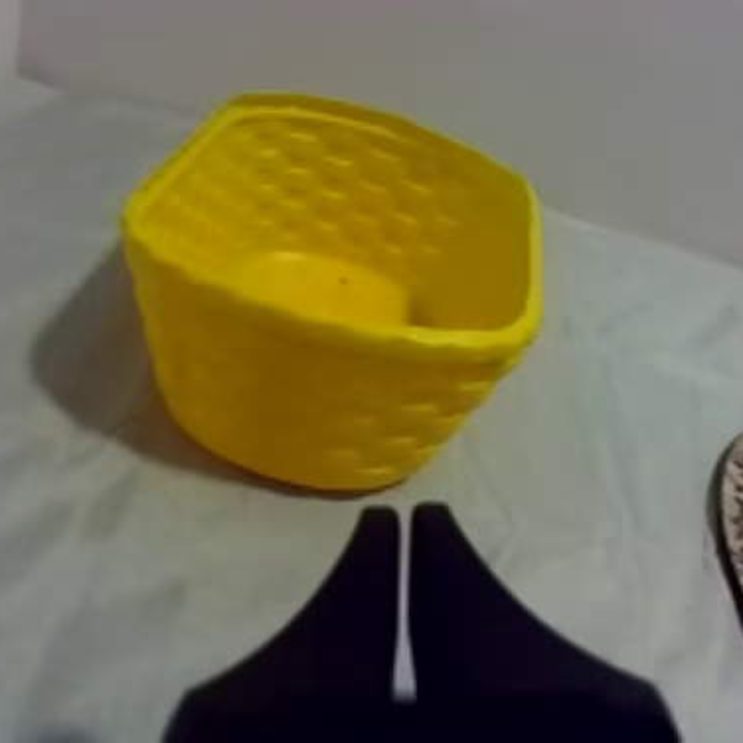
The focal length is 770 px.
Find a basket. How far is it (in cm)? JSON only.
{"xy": [332, 244], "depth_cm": 51.7}
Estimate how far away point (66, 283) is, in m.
0.44
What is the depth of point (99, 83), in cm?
64.1
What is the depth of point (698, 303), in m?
0.65
